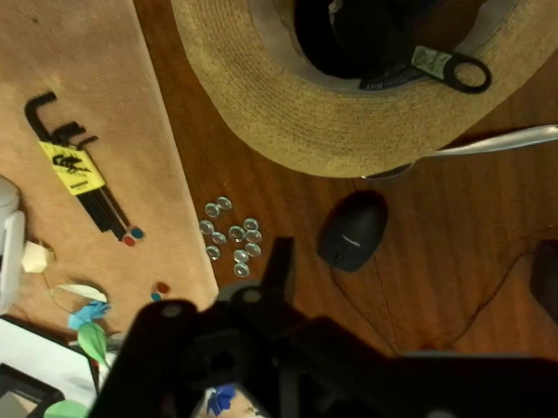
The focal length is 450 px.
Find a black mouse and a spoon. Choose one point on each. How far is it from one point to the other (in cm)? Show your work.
Black mouse: pixel (354, 232), depth ≈ 48.5 cm
Spoon: pixel (507, 138), depth ≈ 43.1 cm
Difference in the image plane ≈ 17.3 cm
Depth difference = 48.5 - 43.1 = 5.4 cm
Straight-line distance = √(difference in the image plane² + depth difference²) = √(17.3² + 5.4²) = 18.1 cm
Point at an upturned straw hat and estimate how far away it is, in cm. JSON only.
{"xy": [326, 132], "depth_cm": 34.3}
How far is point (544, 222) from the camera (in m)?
0.468
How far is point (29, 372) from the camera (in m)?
0.771
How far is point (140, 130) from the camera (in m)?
0.513
